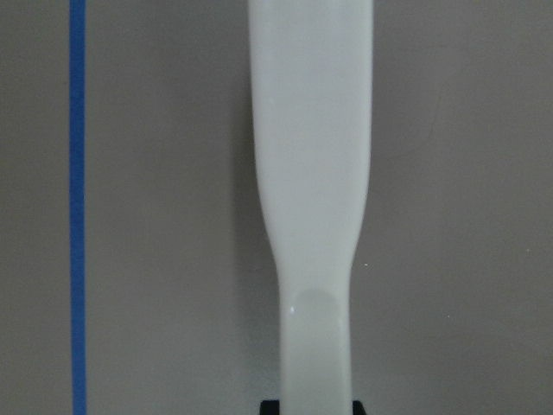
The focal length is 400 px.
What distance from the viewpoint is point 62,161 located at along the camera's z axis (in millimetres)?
263

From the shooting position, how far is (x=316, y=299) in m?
0.129

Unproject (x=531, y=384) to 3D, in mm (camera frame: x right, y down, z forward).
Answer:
(188, 131, 293)

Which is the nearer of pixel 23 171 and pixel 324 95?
pixel 324 95

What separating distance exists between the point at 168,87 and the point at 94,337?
0.598ft

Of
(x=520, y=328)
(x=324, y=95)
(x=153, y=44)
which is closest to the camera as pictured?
(x=324, y=95)

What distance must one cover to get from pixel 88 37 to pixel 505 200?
0.960ft

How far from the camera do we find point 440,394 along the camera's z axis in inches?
11.57

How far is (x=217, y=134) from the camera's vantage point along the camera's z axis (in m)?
0.262

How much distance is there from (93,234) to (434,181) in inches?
9.18

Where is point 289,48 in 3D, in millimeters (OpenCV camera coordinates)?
(3, -48, 122)

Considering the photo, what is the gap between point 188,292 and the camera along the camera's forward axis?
28.0 cm

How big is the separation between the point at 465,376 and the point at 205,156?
0.803ft

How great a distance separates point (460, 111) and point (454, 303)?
0.435 feet

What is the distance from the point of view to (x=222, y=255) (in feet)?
0.904

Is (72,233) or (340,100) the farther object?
(72,233)

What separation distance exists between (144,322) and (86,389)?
0.069 metres

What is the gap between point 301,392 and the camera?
0.426ft

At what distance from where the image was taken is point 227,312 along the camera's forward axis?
0.927 feet

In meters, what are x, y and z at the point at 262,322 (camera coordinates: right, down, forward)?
(-0.011, 0.083, 0.284)

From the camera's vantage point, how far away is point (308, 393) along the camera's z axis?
130 mm

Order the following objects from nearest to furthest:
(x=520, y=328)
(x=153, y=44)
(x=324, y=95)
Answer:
(x=324, y=95) < (x=153, y=44) < (x=520, y=328)

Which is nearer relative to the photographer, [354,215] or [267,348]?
[354,215]
